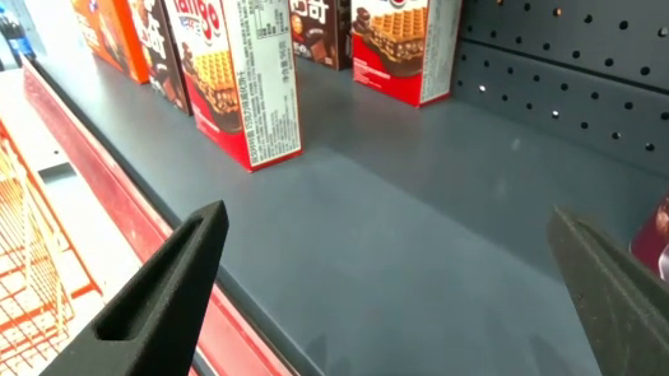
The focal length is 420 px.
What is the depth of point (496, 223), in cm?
28.8
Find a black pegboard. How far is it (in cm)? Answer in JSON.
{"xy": [644, 126], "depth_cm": 33.4}
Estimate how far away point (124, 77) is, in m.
0.474
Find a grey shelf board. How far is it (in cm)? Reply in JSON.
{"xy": [391, 278], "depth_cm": 25.0}
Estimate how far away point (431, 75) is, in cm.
41.3
